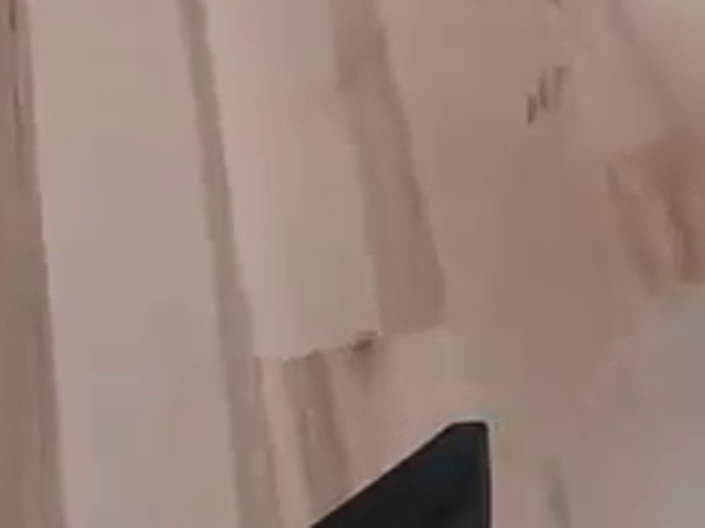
The distance from the camera to the surface at (1, 52) is 27.0 cm.
Of the surface at (91, 85) and the surface at (682, 133), the more remote from the camera is the surface at (91, 85).
The Euclidean distance from the surface at (334, 298) to the surface at (202, 223) measures 3.8 cm.
The depth of the surface at (334, 298) is 22.6 cm.
The depth of the surface at (568, 469) is 20.0 cm.
